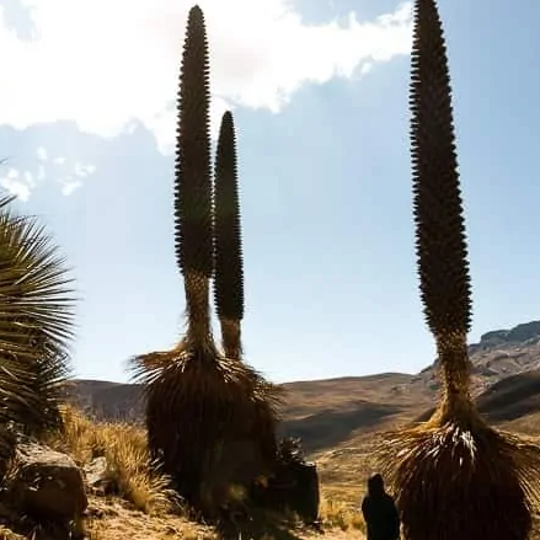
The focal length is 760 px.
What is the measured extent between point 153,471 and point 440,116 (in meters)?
7.27

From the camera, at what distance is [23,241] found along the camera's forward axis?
1190 cm

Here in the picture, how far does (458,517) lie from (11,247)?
714 centimetres

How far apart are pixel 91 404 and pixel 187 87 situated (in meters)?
7.82

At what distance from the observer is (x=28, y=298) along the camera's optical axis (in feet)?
37.0

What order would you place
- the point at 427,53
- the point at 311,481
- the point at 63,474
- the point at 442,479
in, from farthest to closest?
the point at 311,481
the point at 427,53
the point at 442,479
the point at 63,474

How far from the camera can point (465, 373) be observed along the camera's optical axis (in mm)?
11414

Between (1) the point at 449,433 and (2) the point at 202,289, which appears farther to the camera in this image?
(2) the point at 202,289

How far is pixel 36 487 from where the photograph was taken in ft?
26.0

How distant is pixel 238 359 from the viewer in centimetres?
1524

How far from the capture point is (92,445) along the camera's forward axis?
12648mm

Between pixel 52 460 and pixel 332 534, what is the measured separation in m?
8.11

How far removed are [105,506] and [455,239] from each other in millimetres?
6440

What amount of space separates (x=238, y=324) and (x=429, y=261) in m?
5.33

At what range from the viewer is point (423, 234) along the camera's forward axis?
12.0 m

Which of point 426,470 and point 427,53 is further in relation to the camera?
point 427,53

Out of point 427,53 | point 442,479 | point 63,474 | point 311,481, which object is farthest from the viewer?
point 311,481

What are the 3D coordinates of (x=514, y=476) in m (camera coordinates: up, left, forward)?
(-2.82, -3.33, 10.50)

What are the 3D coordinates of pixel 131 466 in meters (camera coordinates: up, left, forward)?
(-2.95, 2.08, 11.26)

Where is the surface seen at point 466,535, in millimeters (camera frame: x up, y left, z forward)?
(-3620, -2674, 10451)

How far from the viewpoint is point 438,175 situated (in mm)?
12044

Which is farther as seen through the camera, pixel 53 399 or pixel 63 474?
pixel 53 399

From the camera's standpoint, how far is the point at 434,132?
12.2 meters
